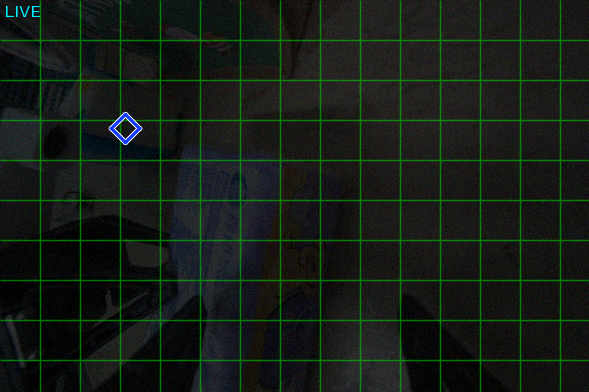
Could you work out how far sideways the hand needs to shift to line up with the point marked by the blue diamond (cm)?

left: 17.8 centimeters

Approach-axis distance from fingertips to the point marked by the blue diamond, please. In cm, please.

approx. 17.2 centimeters

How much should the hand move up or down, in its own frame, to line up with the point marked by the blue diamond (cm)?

up: 1.8 centimeters

